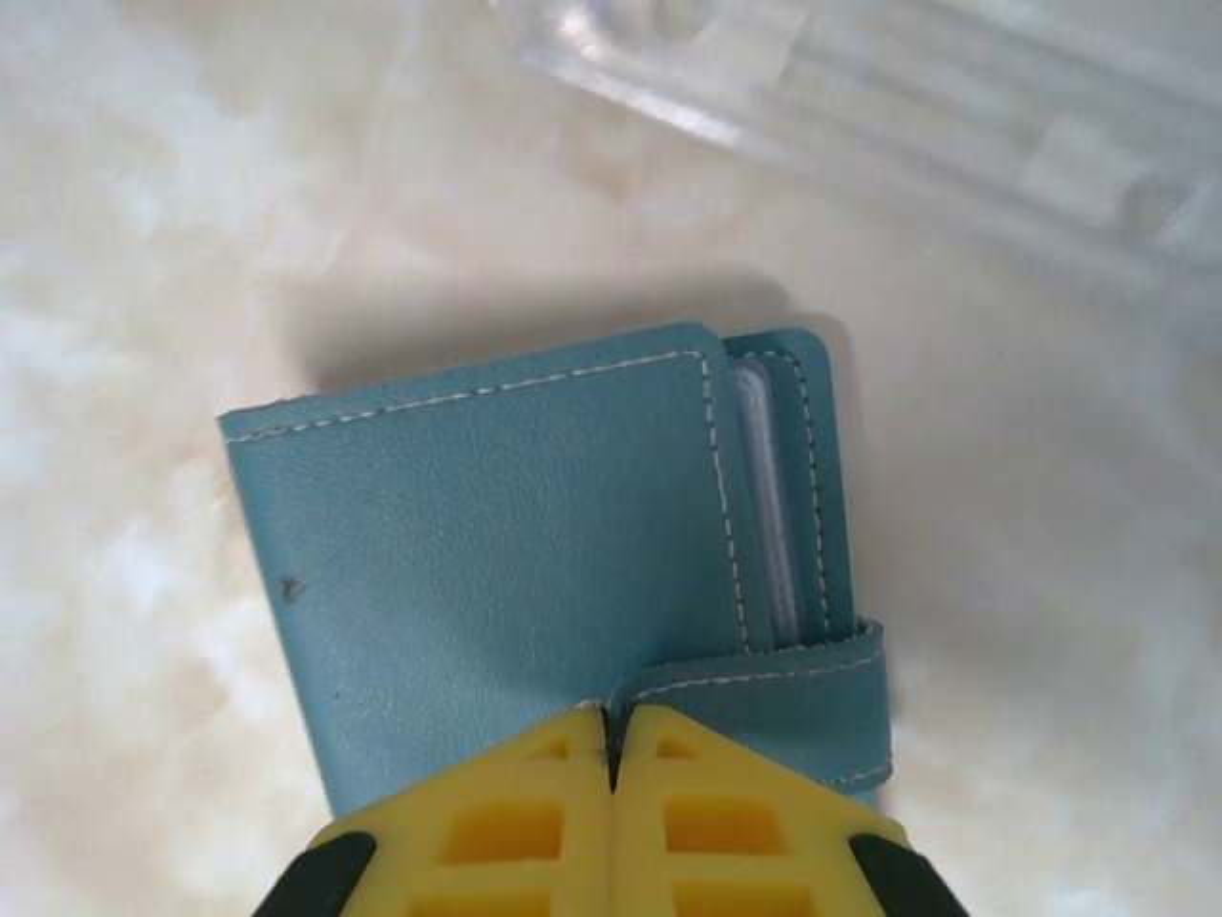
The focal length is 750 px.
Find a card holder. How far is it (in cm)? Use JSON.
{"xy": [493, 543], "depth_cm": 9.7}
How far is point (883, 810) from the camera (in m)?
0.114
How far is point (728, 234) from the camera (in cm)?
9.9
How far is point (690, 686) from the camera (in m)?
0.096
